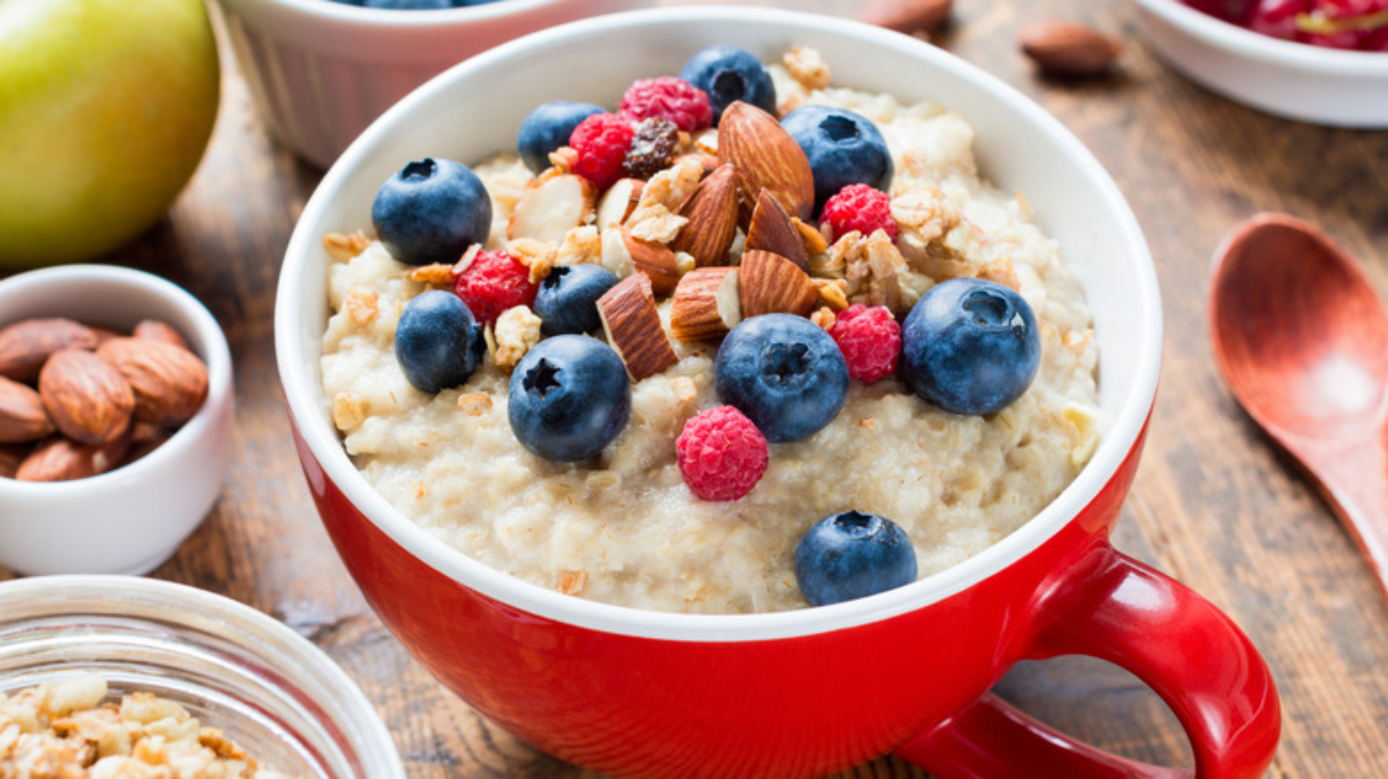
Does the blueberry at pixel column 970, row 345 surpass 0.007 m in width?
yep
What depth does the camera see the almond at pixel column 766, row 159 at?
That's 0.274 m.
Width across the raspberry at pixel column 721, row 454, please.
Around 0.011 m across.
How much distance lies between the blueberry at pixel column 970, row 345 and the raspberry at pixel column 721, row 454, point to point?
It's about 0.035 m.
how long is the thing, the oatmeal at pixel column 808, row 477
Estimated 0.098 m.
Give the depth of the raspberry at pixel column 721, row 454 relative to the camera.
About 0.246 m.
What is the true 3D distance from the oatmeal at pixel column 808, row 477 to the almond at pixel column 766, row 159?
About 0.046 m, straight-line.
